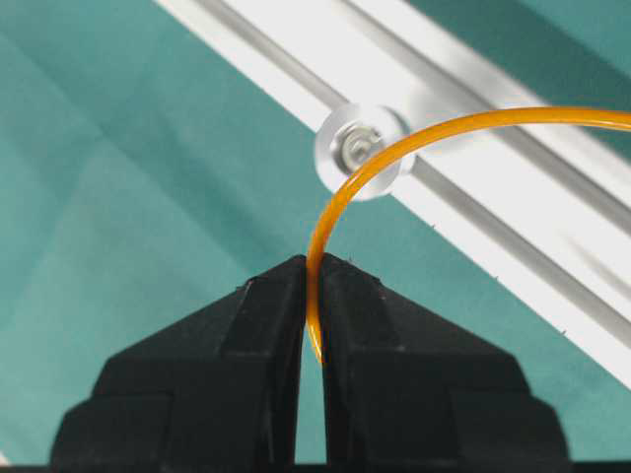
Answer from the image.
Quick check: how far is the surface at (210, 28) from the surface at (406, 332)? About 20.1 cm.
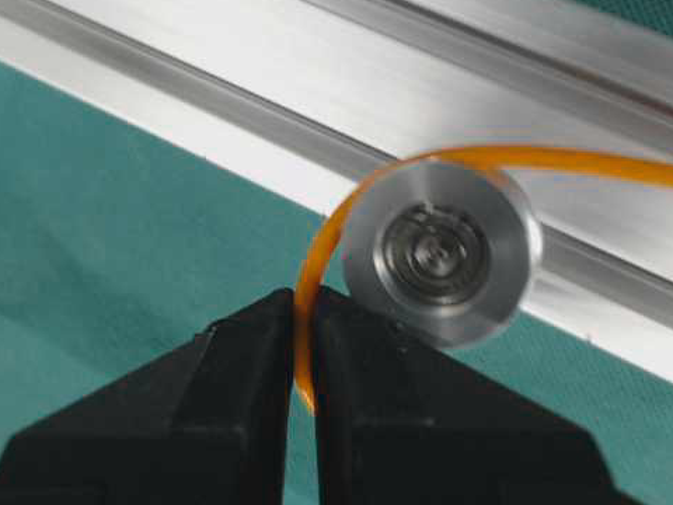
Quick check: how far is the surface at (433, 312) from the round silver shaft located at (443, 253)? About 1.0 cm.
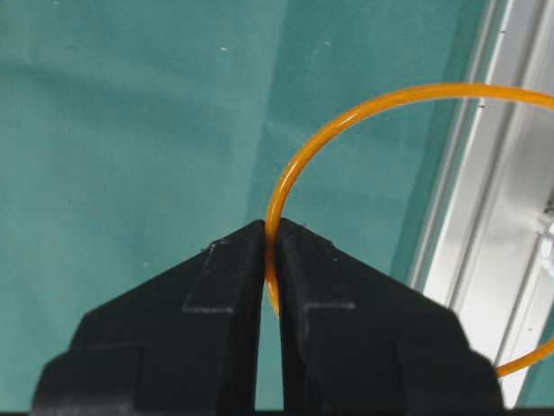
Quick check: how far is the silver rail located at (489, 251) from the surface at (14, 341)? About 25.0 cm.
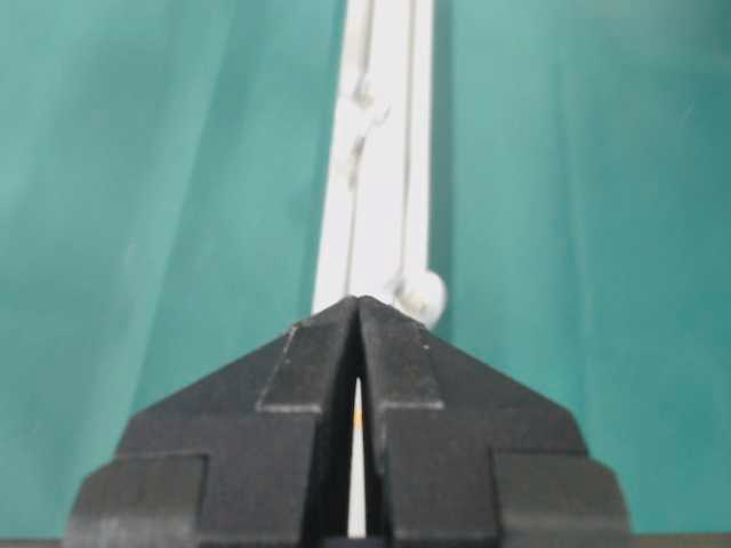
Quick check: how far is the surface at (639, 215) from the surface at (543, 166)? About 6.7 cm.
